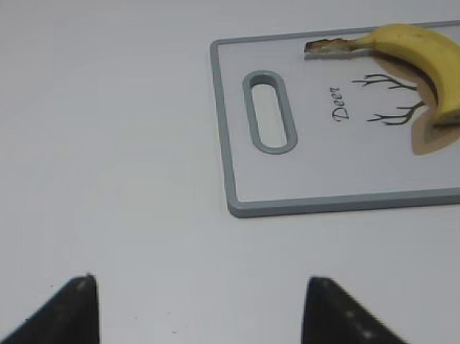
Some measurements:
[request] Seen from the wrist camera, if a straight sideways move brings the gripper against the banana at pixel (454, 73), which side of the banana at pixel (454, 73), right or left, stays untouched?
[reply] Right
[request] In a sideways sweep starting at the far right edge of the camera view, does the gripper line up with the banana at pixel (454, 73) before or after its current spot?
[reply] Before
